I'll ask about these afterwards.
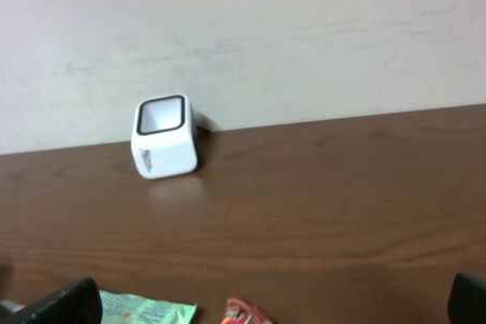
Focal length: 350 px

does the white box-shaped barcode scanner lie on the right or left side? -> left
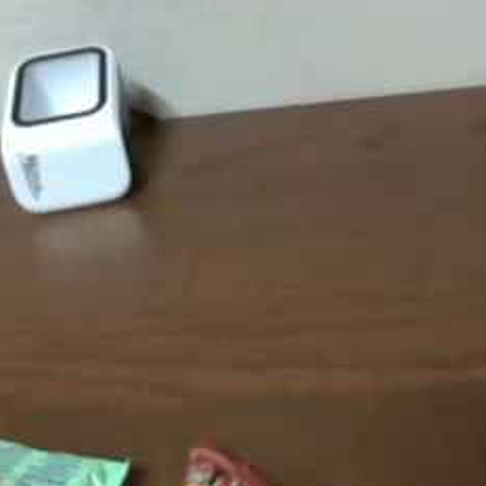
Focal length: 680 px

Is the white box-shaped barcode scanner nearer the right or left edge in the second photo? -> left
